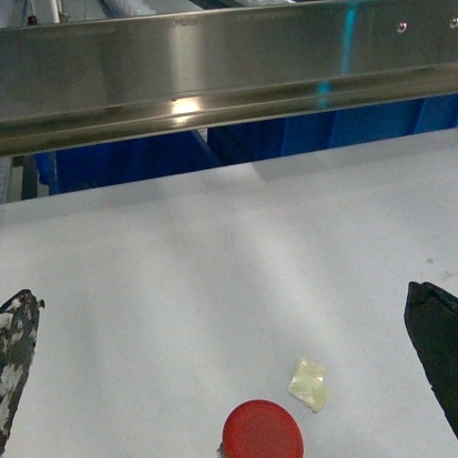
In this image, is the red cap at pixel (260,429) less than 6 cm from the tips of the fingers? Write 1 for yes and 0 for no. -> 0
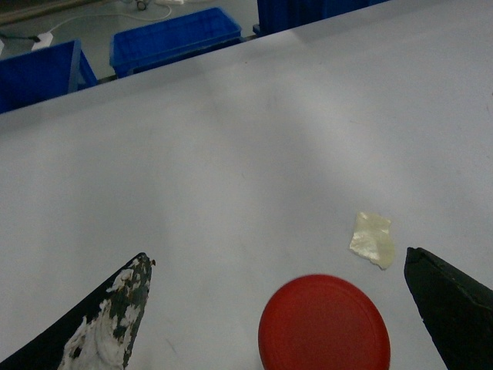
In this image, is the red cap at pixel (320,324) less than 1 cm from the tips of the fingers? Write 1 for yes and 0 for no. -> 0
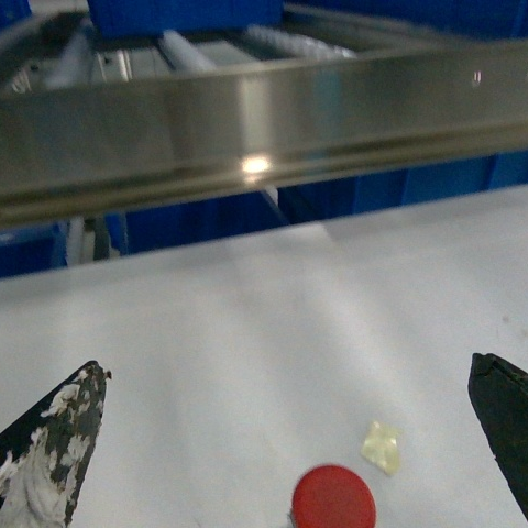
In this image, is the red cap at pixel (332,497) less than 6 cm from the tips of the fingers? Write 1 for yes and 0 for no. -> 0
